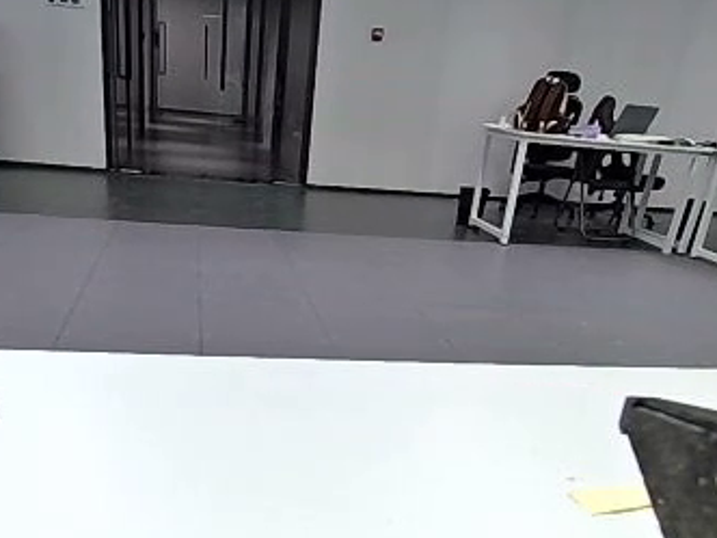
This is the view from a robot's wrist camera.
[request] Is pixel [484, 372] set back farther from the camera than pixel [59, 357]?
[reply] Yes
[request] Depth estimate for pixel [683, 476], please. Measure in centimetres.
[reply] 8.1 cm
[request] Depth estimate for pixel [685, 446], please. Measure in centimetres.
[reply] 8.2 cm
[request] In terms of distance from the camera, by what margin does pixel [601, 374] exceed pixel [655, 463], in centimetres?
[reply] 37.9 cm
[request] Tell me the distance from the viewpoint to pixel [469, 374]. Measure in centimetres.
[reply] 42.9 cm
